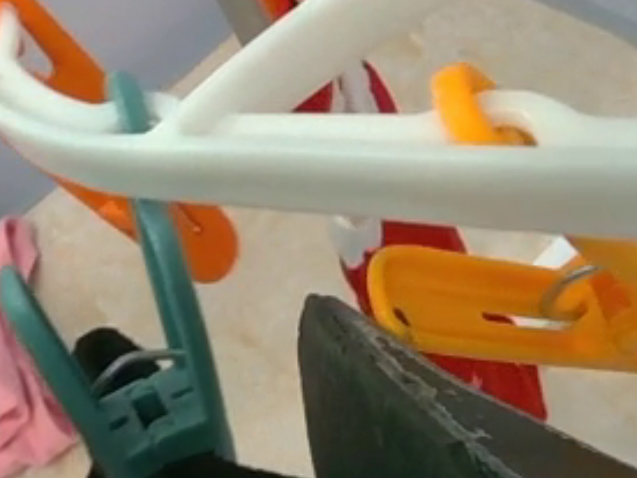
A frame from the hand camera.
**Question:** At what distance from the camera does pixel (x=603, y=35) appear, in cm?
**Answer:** 69.5

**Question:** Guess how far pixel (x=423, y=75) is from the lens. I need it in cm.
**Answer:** 72.8

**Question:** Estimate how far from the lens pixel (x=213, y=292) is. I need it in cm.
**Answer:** 68.1

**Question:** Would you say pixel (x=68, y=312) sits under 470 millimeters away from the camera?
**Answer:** no

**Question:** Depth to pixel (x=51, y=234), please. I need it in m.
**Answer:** 0.764

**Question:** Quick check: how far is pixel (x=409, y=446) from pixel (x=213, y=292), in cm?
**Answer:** 58.4

